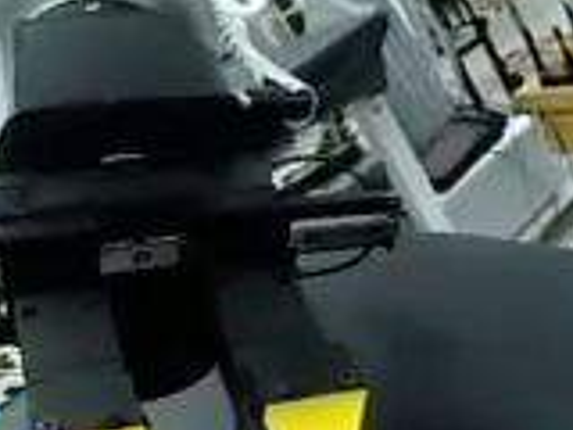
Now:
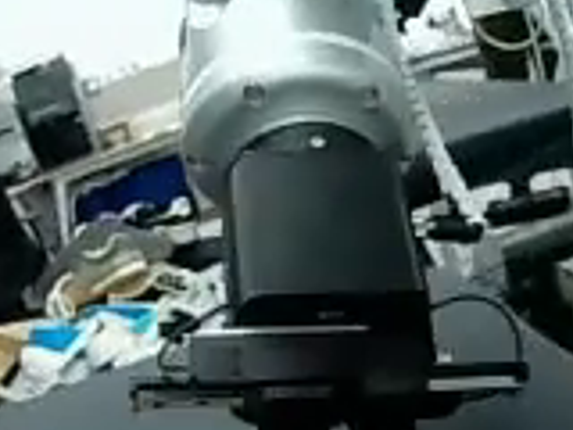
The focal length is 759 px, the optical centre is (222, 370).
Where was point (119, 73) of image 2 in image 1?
out of view
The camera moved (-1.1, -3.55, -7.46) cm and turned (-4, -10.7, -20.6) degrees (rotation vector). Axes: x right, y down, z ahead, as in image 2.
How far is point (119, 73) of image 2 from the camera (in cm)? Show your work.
Match in image 1: out of view, so can't triangulate
Depth: about 440.6 cm
